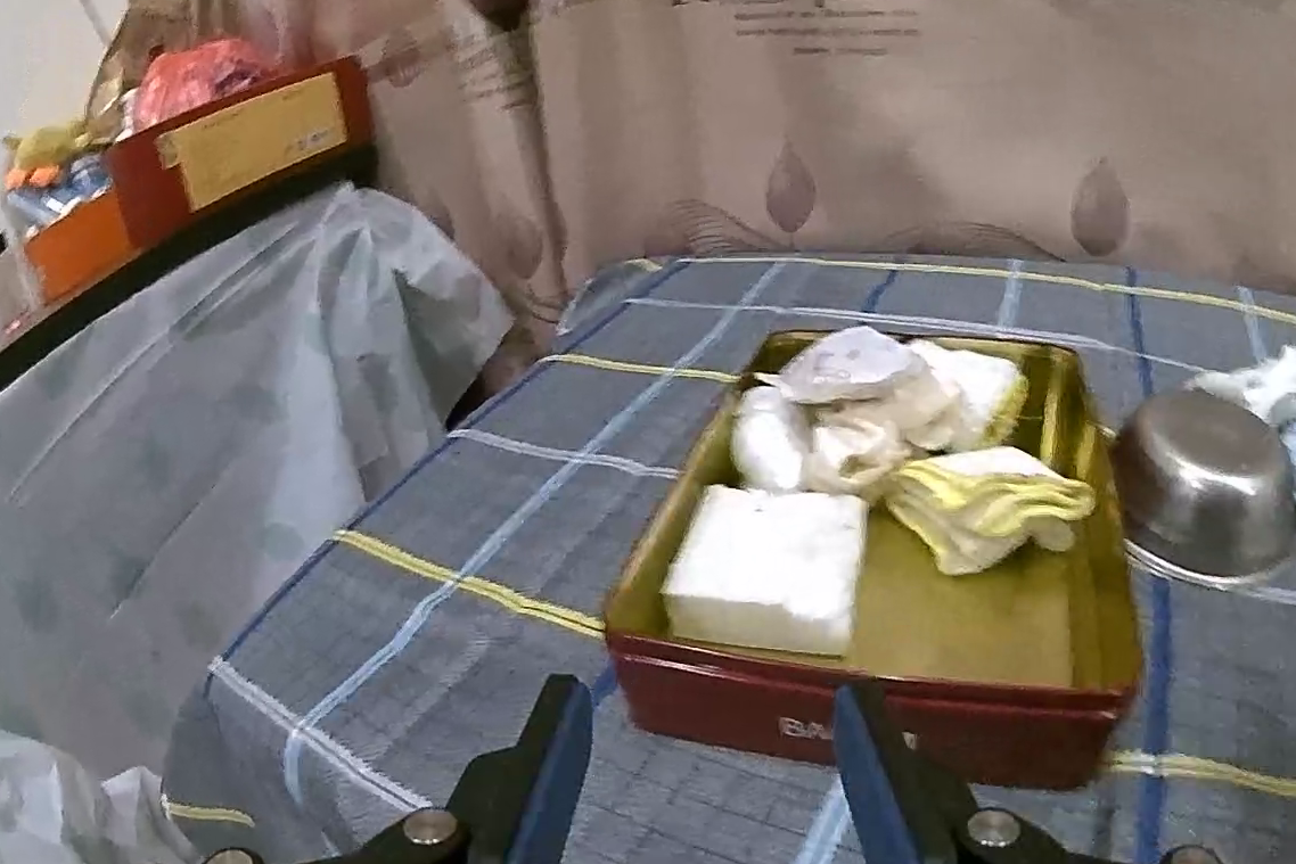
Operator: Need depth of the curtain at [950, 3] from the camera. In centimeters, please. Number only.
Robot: 43.3
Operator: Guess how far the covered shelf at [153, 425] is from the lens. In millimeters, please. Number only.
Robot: 555
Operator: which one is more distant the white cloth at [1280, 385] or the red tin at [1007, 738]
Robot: white cloth
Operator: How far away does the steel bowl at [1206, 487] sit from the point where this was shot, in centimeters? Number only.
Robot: 25.0
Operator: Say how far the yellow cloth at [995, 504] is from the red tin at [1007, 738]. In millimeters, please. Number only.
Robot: 105
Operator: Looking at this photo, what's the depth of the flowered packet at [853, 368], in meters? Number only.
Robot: 0.300
